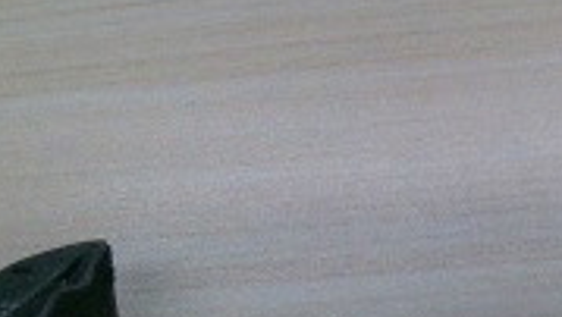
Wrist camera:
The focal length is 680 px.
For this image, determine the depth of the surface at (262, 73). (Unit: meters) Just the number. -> 0.125
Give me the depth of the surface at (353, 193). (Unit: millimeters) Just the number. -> 110
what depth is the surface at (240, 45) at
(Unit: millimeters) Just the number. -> 130
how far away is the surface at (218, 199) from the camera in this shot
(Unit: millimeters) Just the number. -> 113
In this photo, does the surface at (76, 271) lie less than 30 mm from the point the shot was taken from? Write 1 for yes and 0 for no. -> 0
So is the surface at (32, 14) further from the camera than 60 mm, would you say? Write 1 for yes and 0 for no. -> 1
